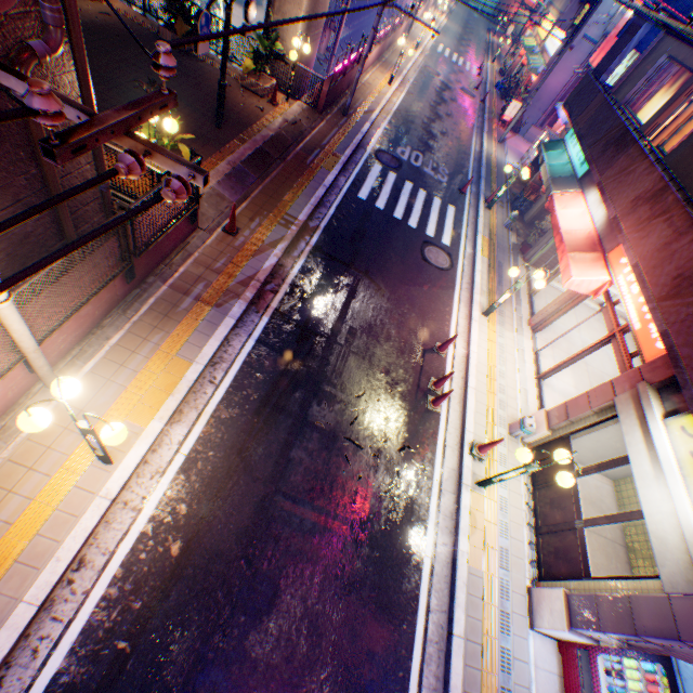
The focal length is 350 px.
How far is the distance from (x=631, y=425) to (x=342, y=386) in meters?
5.85

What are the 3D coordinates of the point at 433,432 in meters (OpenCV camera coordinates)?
(2.17, 2.14, 8.61)

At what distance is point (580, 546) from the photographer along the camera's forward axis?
6.73m

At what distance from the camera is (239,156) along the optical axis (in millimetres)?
11023

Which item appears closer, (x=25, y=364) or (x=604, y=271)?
(x=25, y=364)

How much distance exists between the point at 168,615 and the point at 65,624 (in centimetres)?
126

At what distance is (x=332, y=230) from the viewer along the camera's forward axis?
1151 centimetres

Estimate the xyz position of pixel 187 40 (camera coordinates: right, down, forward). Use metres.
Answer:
(-1.05, -2.02, 2.29)

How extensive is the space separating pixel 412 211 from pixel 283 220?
19.8 feet

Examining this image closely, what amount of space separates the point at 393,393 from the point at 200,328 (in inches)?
190

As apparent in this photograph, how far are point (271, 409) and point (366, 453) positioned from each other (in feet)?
7.53

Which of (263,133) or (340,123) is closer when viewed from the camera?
(263,133)

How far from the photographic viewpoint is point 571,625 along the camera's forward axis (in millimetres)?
6074

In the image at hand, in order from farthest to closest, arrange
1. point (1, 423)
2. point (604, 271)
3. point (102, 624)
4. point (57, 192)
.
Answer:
point (604, 271), point (57, 192), point (1, 423), point (102, 624)

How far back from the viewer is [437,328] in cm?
1079

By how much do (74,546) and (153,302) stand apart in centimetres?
456

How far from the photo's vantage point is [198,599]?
5.32m

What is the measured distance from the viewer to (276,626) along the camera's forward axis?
18.0 feet

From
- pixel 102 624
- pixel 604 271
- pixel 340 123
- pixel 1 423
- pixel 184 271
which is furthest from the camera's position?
pixel 340 123

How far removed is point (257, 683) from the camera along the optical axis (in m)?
5.06

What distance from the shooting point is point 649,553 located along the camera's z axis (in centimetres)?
815

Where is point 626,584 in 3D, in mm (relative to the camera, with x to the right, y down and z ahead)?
(4598, 3904, 5691)

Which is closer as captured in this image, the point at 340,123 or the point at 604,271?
the point at 604,271
